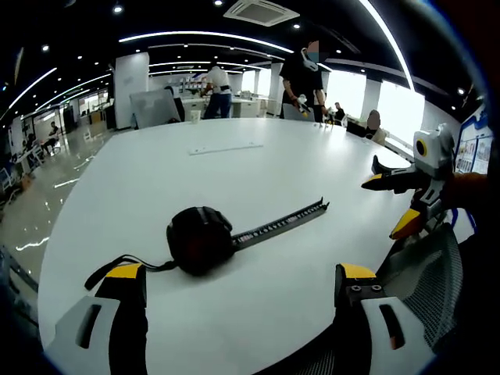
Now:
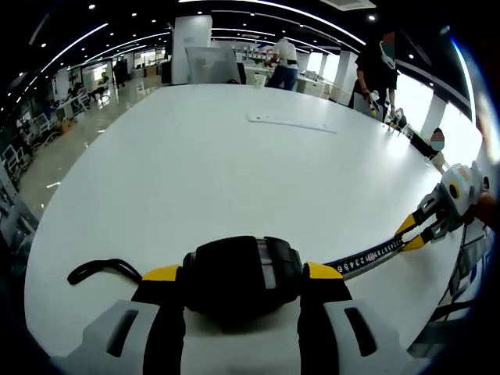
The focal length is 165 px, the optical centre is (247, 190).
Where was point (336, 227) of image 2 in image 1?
[261, 209]
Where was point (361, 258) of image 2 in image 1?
[282, 222]
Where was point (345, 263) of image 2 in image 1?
[269, 227]
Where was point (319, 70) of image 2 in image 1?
[254, 87]
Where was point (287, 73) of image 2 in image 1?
[222, 99]
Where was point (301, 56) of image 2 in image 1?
[234, 78]
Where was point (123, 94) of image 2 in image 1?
[73, 144]
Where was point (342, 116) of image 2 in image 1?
[271, 128]
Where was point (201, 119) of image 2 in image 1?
[154, 161]
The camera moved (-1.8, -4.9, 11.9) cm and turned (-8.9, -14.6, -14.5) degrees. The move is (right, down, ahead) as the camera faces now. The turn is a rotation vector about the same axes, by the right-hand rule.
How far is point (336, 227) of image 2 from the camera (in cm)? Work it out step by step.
In image 1: (261, 209)
Lens distortion: too large to triangulate
Depth by eye ≈ 20.8 cm
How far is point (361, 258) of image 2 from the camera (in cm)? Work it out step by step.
In image 1: (282, 222)
Lens distortion: too large to triangulate
Depth by eye ≈ 16.0 cm
